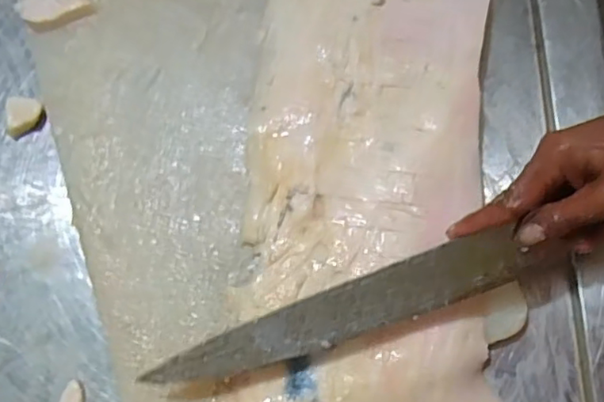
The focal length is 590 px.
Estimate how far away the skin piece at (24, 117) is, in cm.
47.7
